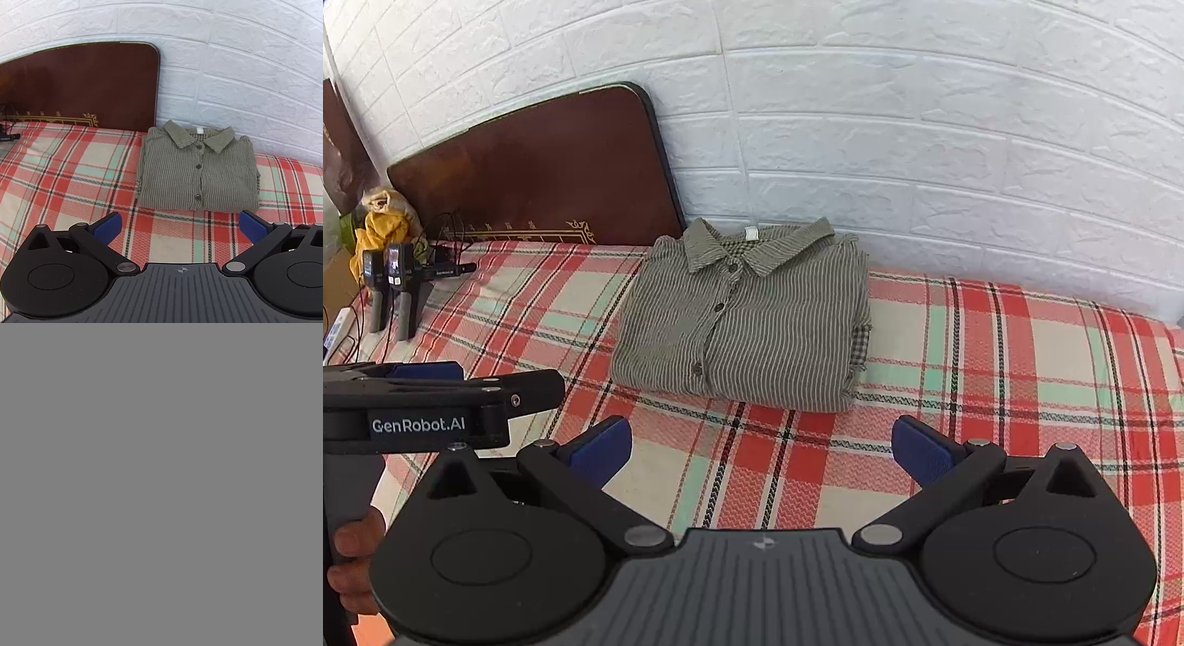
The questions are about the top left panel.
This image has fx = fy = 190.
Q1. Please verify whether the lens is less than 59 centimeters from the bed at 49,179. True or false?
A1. true

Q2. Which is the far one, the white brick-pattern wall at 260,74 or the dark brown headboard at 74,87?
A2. the dark brown headboard

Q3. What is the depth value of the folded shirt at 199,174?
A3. 35 centimeters

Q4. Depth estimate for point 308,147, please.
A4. 45 centimeters

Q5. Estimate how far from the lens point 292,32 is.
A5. 24 centimeters

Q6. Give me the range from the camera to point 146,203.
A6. 34 centimeters

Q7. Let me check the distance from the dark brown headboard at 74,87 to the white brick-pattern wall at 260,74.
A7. 46 centimeters

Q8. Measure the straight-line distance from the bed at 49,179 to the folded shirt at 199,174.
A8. 35 centimeters

